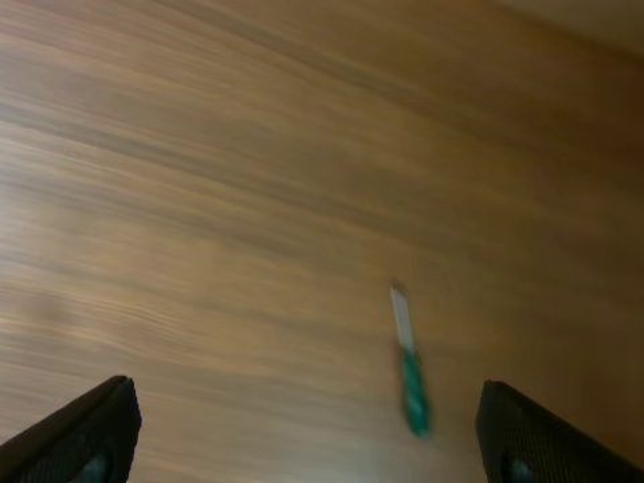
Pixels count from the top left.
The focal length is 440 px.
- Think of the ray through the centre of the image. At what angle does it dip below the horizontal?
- 74 degrees
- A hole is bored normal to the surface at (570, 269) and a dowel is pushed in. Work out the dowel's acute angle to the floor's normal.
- 0 degrees
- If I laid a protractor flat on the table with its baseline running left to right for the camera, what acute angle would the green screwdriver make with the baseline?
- 78 degrees
